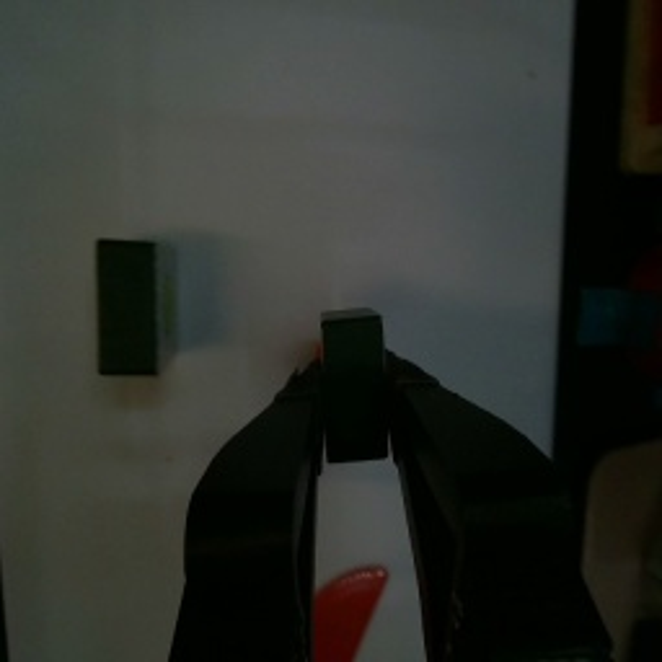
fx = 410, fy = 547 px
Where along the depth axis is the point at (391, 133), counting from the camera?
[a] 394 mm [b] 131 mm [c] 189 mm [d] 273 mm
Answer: c
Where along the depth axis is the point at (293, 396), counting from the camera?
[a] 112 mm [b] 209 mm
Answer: a
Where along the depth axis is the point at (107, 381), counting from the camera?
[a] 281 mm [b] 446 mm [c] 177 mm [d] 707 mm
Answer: c
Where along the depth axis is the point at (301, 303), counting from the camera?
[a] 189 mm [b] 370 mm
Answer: a
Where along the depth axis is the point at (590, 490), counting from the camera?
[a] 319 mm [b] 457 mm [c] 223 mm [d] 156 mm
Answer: c
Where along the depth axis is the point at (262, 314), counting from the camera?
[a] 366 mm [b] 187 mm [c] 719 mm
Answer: b
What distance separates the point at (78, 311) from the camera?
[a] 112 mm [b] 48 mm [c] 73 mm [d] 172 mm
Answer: d
